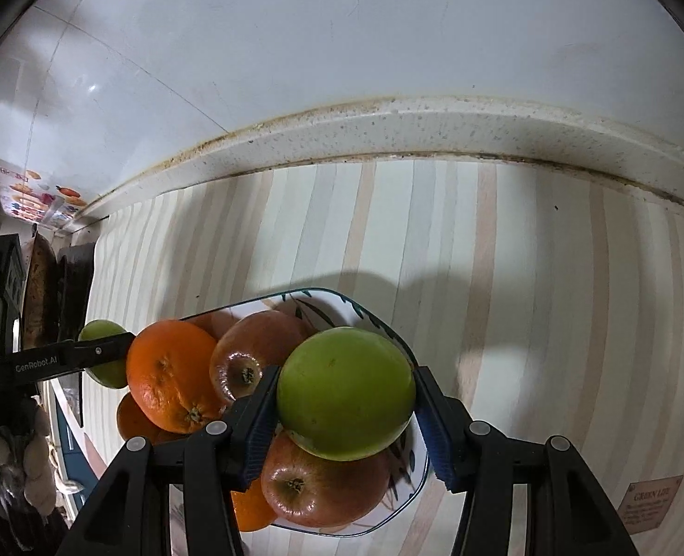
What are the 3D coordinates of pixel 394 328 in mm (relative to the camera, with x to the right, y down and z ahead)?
(32, 30, 169)

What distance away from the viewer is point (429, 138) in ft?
0.56

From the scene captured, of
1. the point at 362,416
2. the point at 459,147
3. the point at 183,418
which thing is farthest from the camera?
the point at 459,147

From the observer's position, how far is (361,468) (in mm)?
105

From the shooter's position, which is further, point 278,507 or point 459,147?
point 459,147

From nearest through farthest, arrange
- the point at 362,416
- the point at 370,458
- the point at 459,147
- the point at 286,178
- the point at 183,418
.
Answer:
the point at 362,416 < the point at 370,458 < the point at 183,418 < the point at 459,147 < the point at 286,178

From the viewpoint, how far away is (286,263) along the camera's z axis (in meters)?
0.21

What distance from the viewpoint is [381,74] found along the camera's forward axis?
5.41 inches

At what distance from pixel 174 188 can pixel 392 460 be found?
1.213ft

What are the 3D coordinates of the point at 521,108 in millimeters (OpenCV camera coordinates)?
(104, -103, 123)

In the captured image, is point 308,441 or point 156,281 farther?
point 156,281

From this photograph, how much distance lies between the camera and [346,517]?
0.10 metres

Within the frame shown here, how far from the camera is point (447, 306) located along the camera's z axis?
159 millimetres

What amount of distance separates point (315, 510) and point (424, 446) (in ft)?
0.20

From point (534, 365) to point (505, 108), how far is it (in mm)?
150

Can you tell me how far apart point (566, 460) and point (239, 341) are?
0.464 ft

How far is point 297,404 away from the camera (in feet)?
0.30

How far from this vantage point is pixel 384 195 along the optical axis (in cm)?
19.2

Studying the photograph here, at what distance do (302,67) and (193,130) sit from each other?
0.428ft

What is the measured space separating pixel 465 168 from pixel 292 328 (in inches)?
5.93

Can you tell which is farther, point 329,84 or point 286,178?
point 286,178

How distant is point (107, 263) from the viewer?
380mm

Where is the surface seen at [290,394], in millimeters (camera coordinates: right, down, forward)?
(-18, 40, 93)
